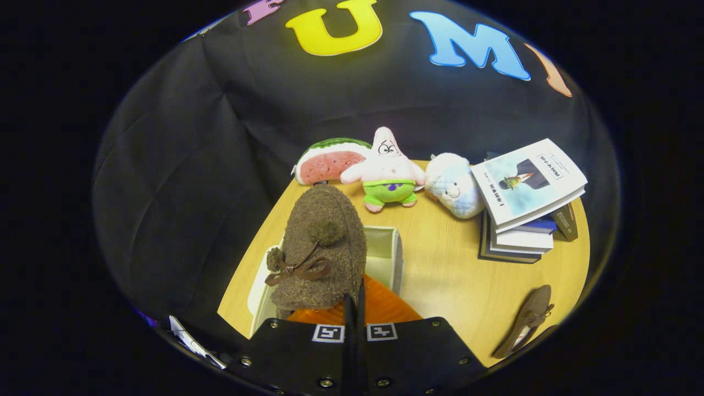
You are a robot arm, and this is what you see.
### Depth-wise, point (348, 340) or the fuzzy brown shoe at (322, 247): which comes first?
A) the fuzzy brown shoe at (322, 247) B) point (348, 340)
B) point (348, 340)

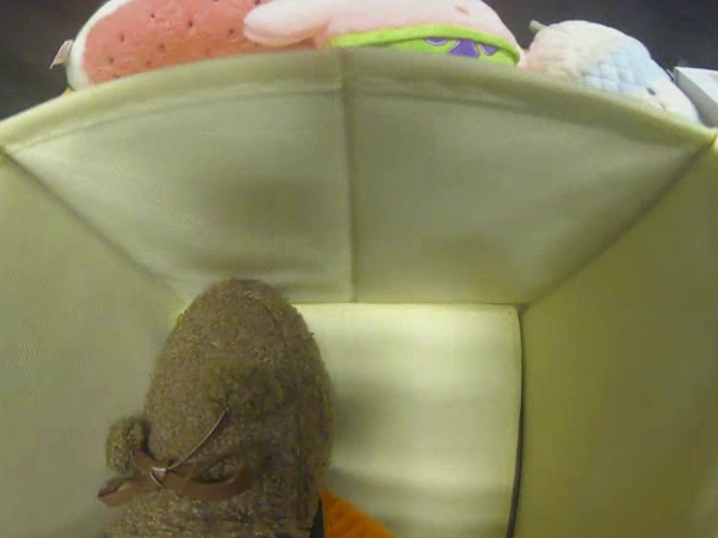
### Depth-wise, point (550, 209) or point (277, 511): which comes first?
A) point (550, 209) B) point (277, 511)
B) point (277, 511)

